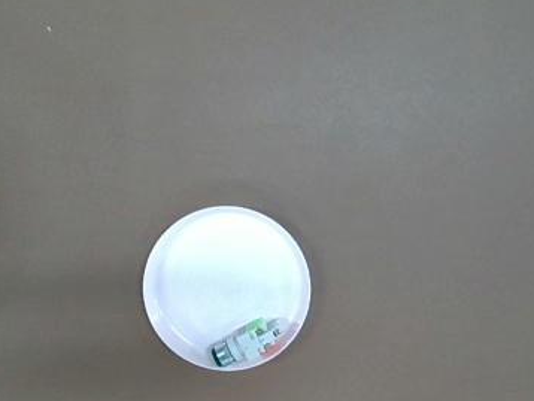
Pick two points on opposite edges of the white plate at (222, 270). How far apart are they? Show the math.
Real size: about 18.3 cm
Edges: (143, 288), (309, 288)
Apparent size = 309 - 143 = 166 px
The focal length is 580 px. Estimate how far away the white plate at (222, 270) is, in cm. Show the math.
Distance from the camera = focal length * real size / apparent size = 580 * 18.3 / 166 = 63.9 cm
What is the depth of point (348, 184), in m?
0.633
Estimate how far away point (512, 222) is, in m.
0.638
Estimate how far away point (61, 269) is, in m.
0.651
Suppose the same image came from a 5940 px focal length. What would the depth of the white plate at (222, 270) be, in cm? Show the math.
Distance from the camera = focal length * real size / apparent size = 5940 * 18.3 / 166 = 654.8 cm
